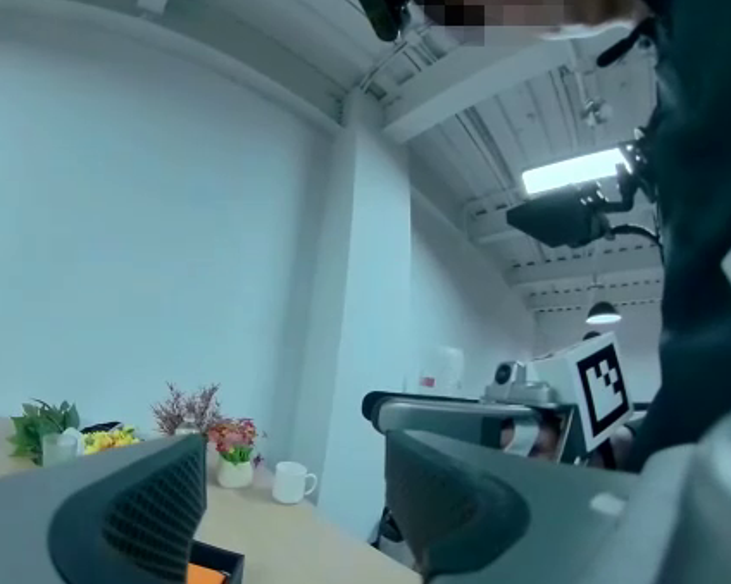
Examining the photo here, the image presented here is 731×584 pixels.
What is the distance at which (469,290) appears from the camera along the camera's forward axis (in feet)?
9.544

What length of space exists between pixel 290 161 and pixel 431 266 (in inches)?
58.03

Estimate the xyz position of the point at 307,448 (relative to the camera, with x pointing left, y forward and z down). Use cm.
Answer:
(24.3, 107.7, 74.3)

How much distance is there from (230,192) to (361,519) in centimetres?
184.4

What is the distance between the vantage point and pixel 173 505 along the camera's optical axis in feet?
0.151

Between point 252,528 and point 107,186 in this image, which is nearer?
point 252,528

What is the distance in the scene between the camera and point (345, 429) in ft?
3.649

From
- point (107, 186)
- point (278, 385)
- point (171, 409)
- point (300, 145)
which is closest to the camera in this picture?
point (171, 409)

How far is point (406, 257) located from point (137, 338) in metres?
1.508

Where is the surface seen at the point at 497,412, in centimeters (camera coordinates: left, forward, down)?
(-9.1, 16.2, 7.8)

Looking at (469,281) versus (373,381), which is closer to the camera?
(373,381)

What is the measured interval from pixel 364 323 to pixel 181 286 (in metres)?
0.866

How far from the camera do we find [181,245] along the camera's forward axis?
89.6cm

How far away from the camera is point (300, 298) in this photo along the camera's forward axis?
4.312 ft

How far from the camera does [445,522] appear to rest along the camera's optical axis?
0.056m

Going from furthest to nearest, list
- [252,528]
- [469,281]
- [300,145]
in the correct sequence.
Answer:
[469,281] → [300,145] → [252,528]

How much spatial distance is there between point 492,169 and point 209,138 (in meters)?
2.369

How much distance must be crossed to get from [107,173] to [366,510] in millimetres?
2063

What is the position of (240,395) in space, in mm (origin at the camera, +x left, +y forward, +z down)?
(539, 999, 463)

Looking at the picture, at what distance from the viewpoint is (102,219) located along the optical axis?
0.656m

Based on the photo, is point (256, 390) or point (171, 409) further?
point (256, 390)

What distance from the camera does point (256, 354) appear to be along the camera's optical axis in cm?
108.5

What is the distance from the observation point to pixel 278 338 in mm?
1185
